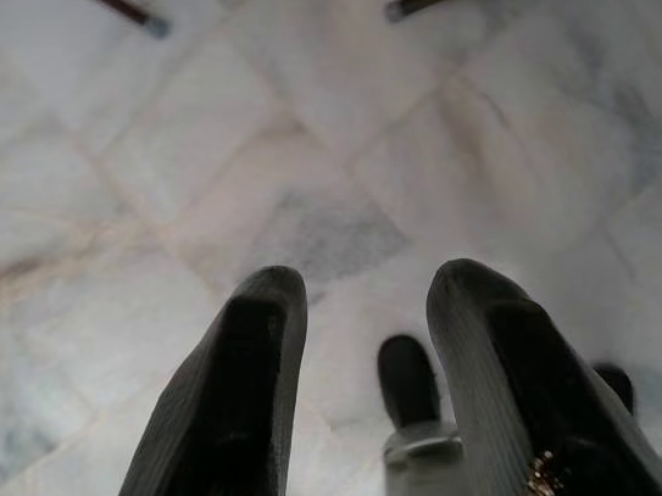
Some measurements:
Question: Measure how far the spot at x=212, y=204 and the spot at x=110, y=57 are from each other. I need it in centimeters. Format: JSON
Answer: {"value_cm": 32.3}

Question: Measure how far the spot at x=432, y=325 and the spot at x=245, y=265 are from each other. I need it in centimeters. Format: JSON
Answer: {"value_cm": 60.1}

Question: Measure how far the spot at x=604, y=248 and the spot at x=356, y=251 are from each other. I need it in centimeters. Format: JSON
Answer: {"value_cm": 33.0}

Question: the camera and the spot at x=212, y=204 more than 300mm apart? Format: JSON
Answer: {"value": true}

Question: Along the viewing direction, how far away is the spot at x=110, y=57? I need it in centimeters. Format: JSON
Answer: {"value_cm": 79.1}

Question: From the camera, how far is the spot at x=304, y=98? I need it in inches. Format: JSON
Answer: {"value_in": 27.7}

